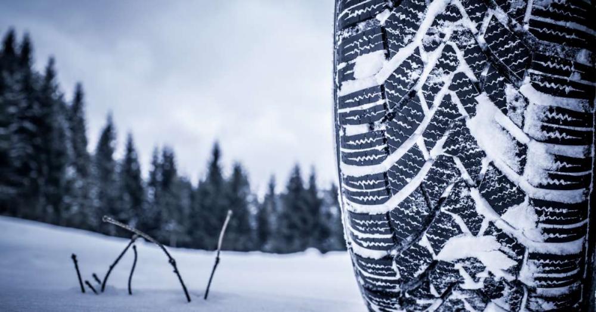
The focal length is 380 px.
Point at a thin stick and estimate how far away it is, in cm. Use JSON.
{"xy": [219, 252], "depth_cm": 53.0}
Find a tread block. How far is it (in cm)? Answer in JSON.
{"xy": [507, 48], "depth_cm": 28.5}
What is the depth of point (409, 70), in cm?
30.5
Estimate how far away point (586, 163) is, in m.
0.289
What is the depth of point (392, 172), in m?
0.315
